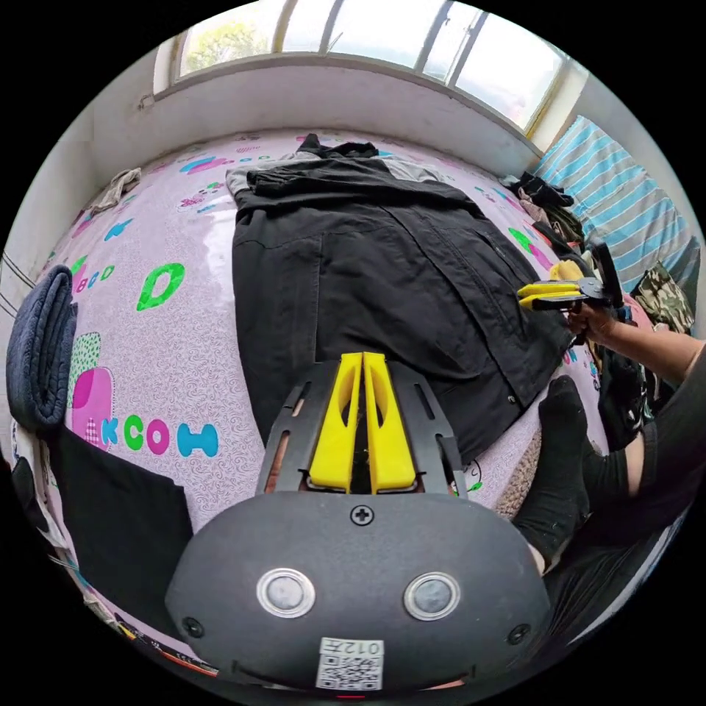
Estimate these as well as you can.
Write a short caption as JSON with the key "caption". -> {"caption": "Dark jacket laid out on a colorful bed sheet"}
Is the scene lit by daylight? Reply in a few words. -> Yes, from the windows
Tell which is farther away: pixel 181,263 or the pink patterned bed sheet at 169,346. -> pixel 181,263
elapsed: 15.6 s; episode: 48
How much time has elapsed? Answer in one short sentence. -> 15.6 seconds have elapsed.
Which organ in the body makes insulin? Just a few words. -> The pancreas
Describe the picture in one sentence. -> A fisheye view shows a gripper with yellow fingers in front of a dark jacket spread on a patterned bed, while a person at the right holds another yellow-tipped gripper.
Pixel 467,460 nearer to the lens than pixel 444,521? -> no
